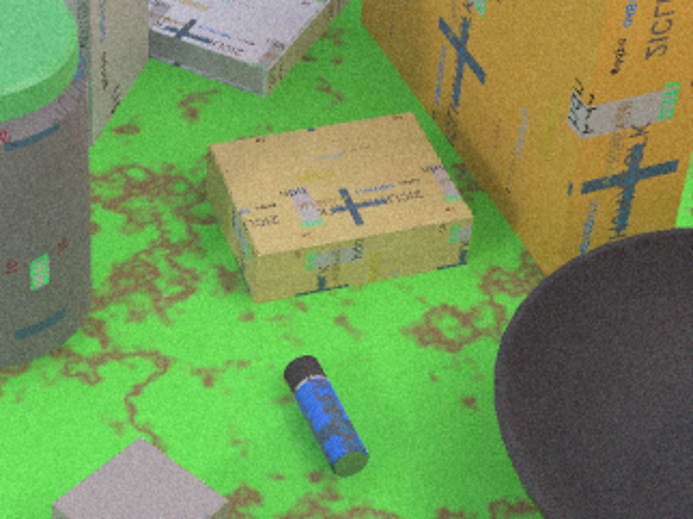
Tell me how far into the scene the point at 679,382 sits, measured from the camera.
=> Maybe 759 millimetres.
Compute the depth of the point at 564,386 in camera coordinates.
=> It's 736 millimetres away.
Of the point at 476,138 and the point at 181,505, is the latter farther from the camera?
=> nope
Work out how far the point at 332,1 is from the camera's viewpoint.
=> It's 920 millimetres away.
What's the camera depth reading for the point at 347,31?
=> About 925 millimetres.
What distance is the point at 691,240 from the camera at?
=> Approximately 759 millimetres.
